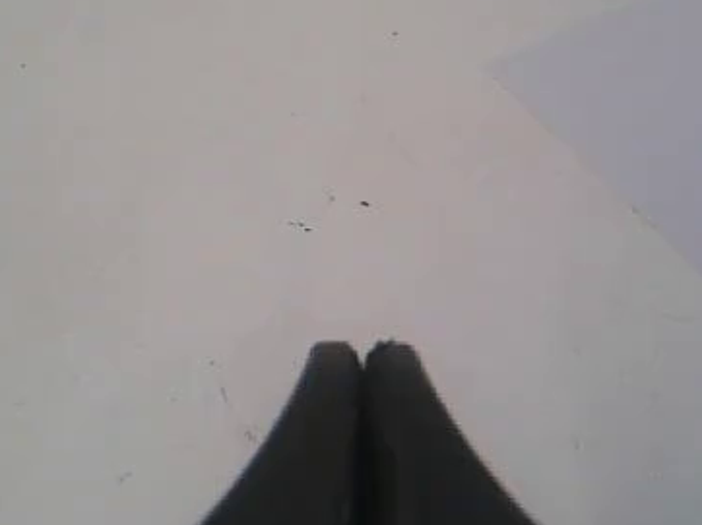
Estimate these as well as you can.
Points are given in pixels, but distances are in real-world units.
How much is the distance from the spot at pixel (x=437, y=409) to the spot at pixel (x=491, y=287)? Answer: around 20.3 cm
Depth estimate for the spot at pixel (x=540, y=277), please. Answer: around 29.8 cm
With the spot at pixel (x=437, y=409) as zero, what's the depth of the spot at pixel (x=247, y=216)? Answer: around 23.3 cm
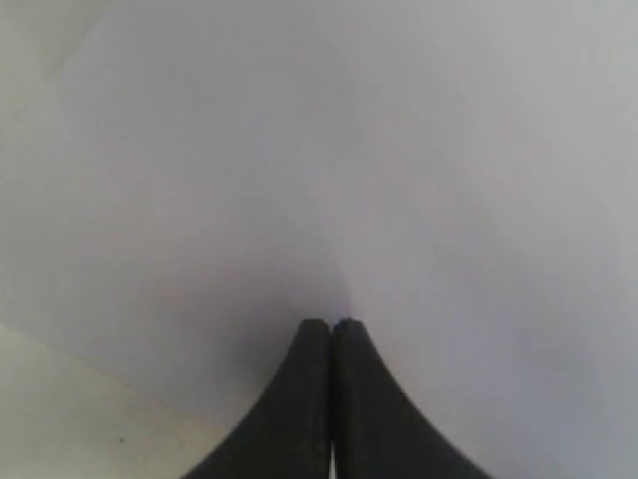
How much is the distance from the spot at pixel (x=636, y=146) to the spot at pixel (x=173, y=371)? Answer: around 12.8 cm
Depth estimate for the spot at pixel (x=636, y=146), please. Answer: around 15.3 cm
